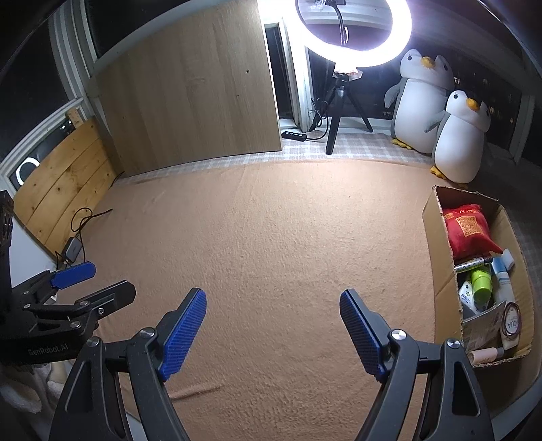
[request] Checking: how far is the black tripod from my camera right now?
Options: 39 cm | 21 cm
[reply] 39 cm
